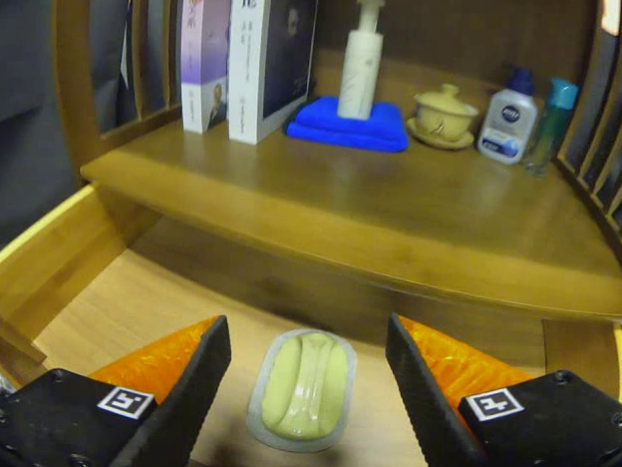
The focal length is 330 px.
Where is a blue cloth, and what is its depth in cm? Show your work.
Pixel: (374, 134)
Endpoints: (295, 116), (404, 129)
Span in the image = √((404 - 295)² + (129 - 116)²) = 110 px
True span ≈ 12.2 cm
Depth = focal length · true span / span in the image = 330 · 12.2 / 110 = 36.6 cm
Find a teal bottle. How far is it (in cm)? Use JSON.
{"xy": [555, 117], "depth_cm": 29.6}
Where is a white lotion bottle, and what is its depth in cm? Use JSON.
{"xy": [361, 69], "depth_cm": 35.7}
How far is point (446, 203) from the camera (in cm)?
27.0
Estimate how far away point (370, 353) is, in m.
0.252
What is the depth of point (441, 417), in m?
0.065
